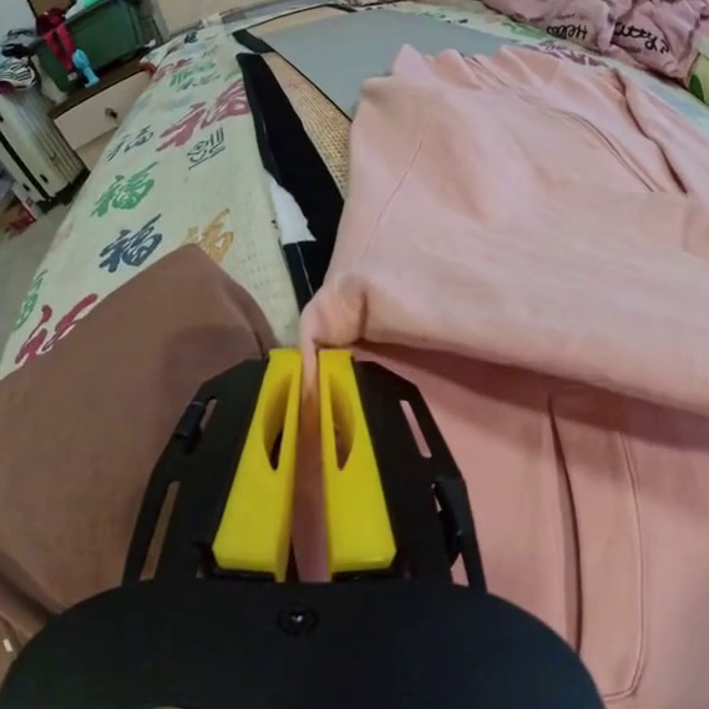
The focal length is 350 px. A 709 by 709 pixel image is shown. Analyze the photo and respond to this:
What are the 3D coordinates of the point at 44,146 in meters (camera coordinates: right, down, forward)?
(-2.076, -1.442, 1.503)

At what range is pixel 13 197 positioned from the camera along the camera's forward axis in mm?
1761

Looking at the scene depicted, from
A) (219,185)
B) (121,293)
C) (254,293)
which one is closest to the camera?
(121,293)

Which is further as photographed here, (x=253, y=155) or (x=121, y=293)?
(x=253, y=155)

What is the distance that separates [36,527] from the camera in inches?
5.59

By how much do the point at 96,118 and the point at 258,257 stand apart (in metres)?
2.117

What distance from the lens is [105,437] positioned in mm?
186

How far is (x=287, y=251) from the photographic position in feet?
1.122

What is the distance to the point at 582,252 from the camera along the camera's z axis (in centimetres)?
28.8

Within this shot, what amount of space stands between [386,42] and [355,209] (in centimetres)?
89.6

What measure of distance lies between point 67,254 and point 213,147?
31.1 centimetres

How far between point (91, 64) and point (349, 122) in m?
2.206

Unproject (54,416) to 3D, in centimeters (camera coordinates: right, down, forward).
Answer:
(-21.1, 4.7, 18.7)

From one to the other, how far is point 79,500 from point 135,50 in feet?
8.471

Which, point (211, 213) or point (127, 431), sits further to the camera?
point (211, 213)

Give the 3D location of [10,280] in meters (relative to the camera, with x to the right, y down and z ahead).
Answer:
(-2.278, -0.487, 1.569)

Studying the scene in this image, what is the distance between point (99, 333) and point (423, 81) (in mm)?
601

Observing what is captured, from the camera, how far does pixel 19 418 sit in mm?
184

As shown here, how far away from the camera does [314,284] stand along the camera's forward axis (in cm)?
31.8

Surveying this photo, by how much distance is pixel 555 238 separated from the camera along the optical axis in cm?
30.0

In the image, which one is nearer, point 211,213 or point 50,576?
point 50,576

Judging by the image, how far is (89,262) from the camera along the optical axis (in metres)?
0.413

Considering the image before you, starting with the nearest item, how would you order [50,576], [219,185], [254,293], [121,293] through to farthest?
1. [50,576]
2. [121,293]
3. [254,293]
4. [219,185]
